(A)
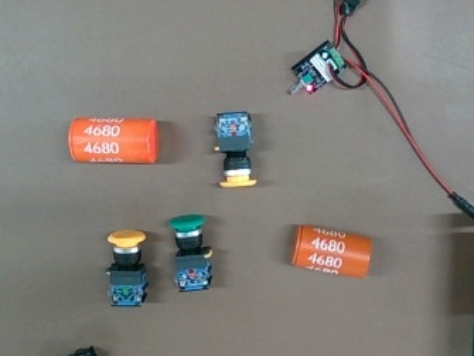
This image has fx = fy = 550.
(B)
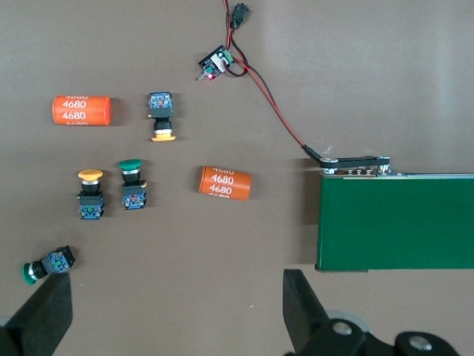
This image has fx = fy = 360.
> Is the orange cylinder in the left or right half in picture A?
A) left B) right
A
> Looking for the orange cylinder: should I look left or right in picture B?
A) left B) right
A
